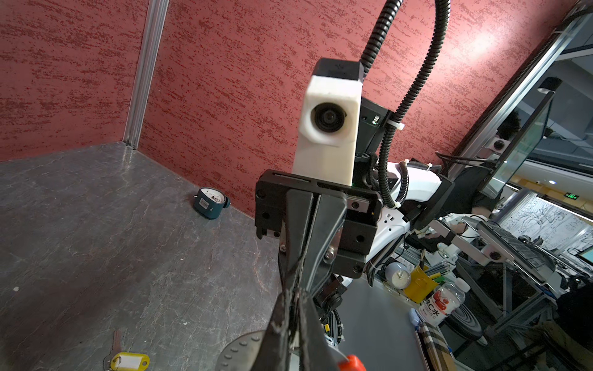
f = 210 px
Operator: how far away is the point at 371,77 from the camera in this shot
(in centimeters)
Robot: 62.9 cm.
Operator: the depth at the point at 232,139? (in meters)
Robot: It's 0.746 m away.
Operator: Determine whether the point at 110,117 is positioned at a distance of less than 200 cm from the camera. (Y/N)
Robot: Y
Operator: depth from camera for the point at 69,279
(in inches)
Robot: Roughly 14.0 in.
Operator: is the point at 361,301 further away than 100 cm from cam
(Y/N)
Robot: N
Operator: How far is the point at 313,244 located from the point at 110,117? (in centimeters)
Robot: roughly 85.5 cm
